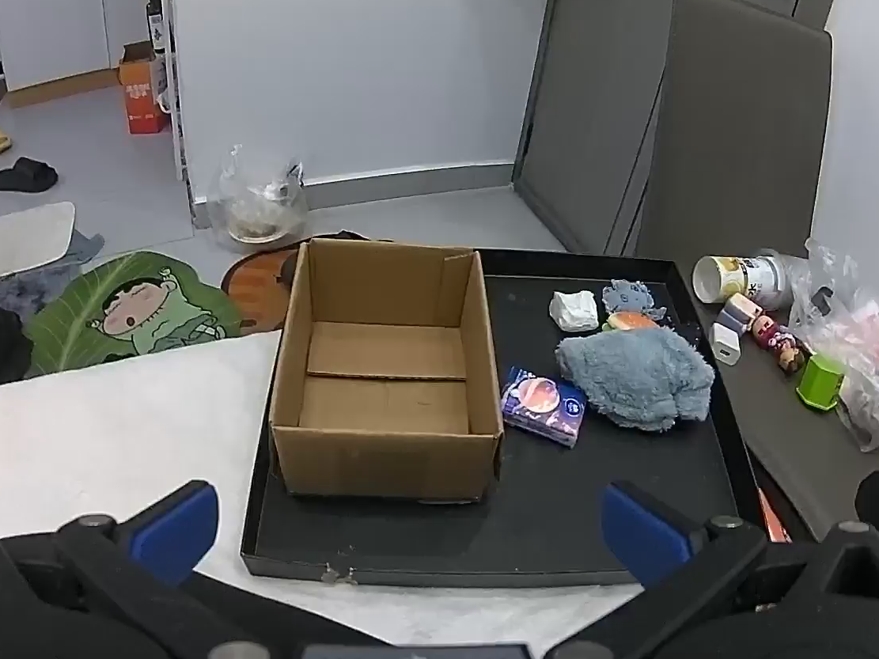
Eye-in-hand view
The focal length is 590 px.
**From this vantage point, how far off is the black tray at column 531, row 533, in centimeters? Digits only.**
42.3

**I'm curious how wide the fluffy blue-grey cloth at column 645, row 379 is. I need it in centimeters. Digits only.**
8.5

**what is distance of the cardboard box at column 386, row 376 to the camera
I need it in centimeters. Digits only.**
50.6

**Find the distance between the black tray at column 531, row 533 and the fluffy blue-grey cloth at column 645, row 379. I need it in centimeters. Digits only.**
16.0

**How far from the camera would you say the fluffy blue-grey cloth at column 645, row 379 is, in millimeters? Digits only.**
463

